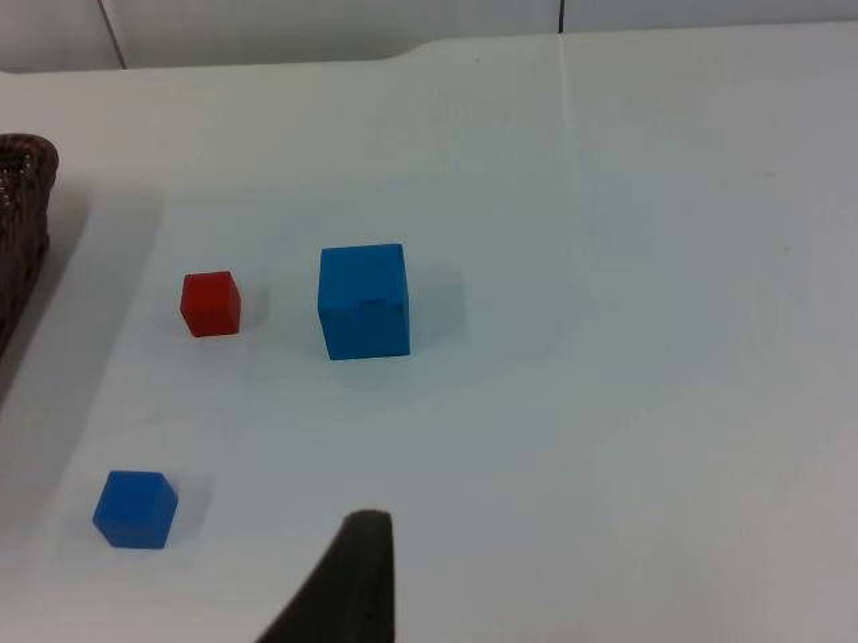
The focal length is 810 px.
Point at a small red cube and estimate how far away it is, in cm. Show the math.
Position in the image: (211, 303)
Edge pixels: (210, 272), (210, 336)
Apparent size = 336 − 272 = 64 px
True size ≈ 4.1 cm
Distance = focal length × true size ÷ apparent size = 810 × 4.1 ÷ 64 = 51.9 cm
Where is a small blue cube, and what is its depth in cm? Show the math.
Position in the image: (133, 507)
Edge pixels: (96, 508), (176, 511)
Apparent size = √((176 − 96)² + (511 − 508)²) = 80 px
True size ≈ 4.0 cm
Distance = focal length × true size ÷ apparent size = 810 × 4.0 ÷ 80 = 40.5 cm
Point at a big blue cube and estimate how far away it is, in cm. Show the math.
Position in the image: (363, 302)
Edge pixels: (359, 246), (366, 357)
Apparent size = √((366 − 359)² + (357 − 246)²) = 111 px
True size ≈ 6.7 cm
Distance = focal length × true size ÷ apparent size = 810 × 6.7 ÷ 111 = 48.9 cm
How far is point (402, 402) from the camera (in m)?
0.478
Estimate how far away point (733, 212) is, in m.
0.566
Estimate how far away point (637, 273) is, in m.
0.534
